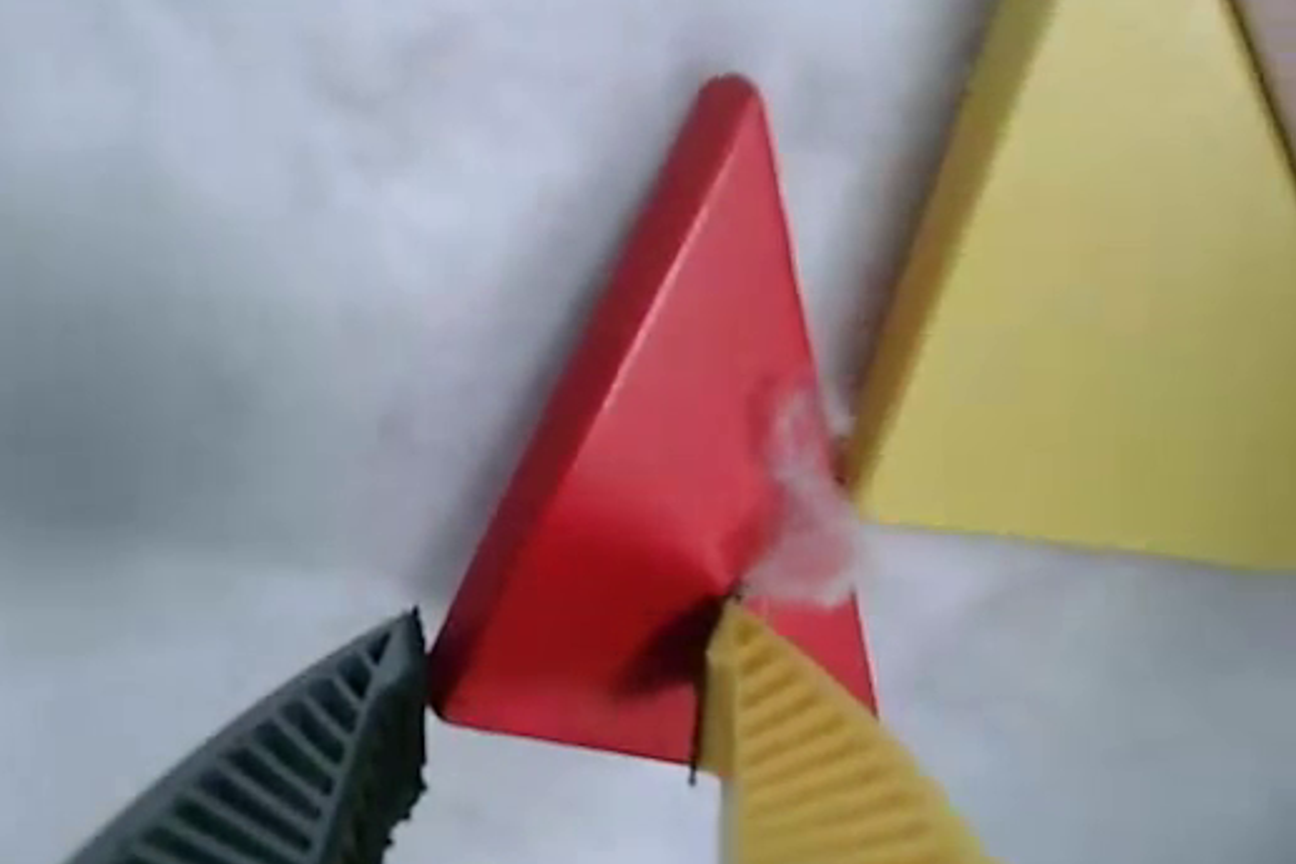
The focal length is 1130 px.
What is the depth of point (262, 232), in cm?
11.2
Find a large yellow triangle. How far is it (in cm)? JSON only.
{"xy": [1086, 372], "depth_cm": 11.7}
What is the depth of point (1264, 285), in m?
0.112
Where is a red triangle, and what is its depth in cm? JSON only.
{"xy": [639, 503], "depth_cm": 11.6}
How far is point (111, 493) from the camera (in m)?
0.129
